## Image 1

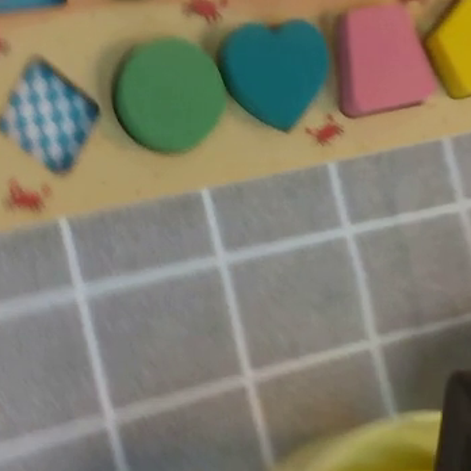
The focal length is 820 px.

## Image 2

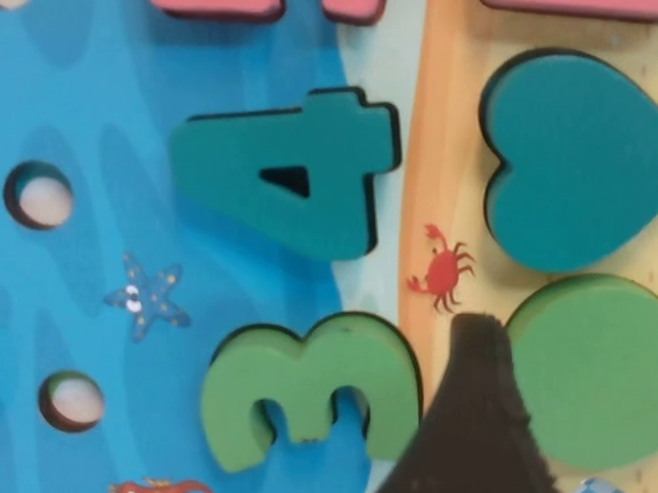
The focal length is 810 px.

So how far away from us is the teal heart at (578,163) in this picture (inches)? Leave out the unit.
5.3
